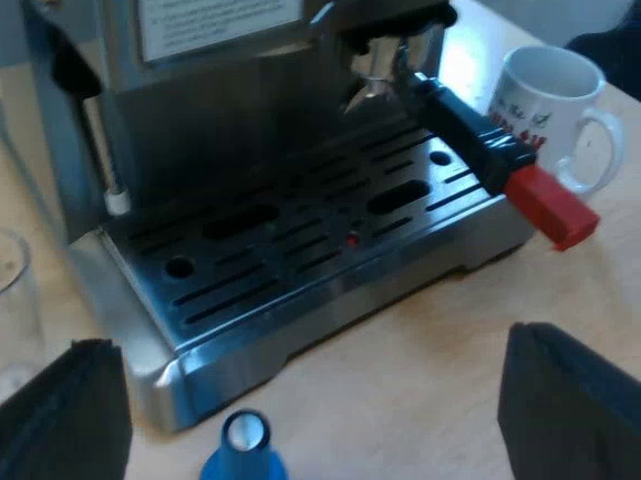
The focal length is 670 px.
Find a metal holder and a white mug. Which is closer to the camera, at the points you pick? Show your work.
Metal holder: pixel (381, 65), depth ≈ 40.0 cm
White mug: pixel (547, 110), depth ≈ 53.1 cm
Compare the depths: 40.0 < 53.1
Answer: metal holder
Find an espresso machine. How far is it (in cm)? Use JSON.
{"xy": [209, 93], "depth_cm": 42.3}
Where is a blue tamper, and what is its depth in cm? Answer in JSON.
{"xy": [244, 447], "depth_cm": 32.6}
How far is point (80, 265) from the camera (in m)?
0.424
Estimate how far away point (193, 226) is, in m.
0.449
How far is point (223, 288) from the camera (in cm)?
41.2
